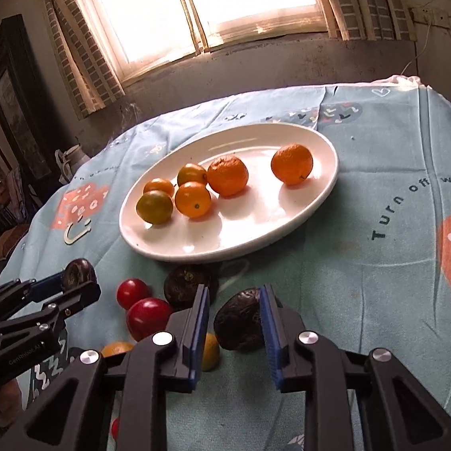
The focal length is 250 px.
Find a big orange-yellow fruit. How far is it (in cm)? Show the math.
Pixel: (291, 165)
Edge pixels: (278, 149), (307, 178)
Apparent size = √((307 − 278)² + (178 − 149)²) = 41 px
Actual size ≈ 4.0 cm
Depth = focal length × actual size / apparent size = 250 × 4.0 / 41 = 24.4 cm
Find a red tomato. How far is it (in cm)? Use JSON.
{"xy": [147, 318], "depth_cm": 15.9}
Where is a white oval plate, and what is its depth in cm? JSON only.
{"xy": [242, 224], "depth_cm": 23.4}
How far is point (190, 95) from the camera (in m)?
1.020
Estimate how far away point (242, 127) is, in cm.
34.7
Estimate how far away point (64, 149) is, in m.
1.295
